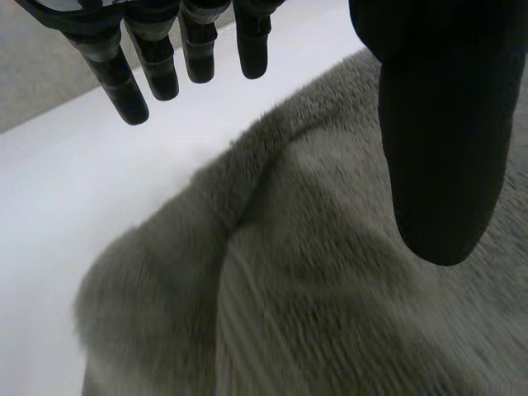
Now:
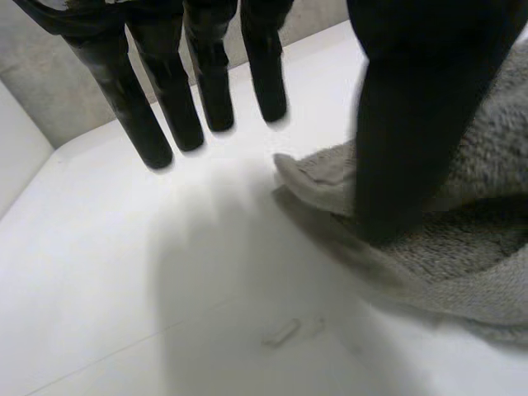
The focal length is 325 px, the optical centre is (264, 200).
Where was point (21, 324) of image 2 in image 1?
out of view
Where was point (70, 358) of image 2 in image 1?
out of view
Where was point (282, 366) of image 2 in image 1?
out of view
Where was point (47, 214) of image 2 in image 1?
out of view
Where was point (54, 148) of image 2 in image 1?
out of view
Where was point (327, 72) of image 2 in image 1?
[233, 90]
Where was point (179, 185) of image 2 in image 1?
[54, 262]
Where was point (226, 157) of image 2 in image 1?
[111, 220]
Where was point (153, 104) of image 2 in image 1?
[49, 112]
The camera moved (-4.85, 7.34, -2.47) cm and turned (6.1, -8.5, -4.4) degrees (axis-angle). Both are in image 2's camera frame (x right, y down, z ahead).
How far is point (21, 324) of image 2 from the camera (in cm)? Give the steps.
Same point in image 1: out of view, so can't triangulate
Depth by eye ≈ 19.4 cm
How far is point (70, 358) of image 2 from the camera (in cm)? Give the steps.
Same point in image 1: out of view, so can't triangulate
Depth by eye ≈ 15.8 cm
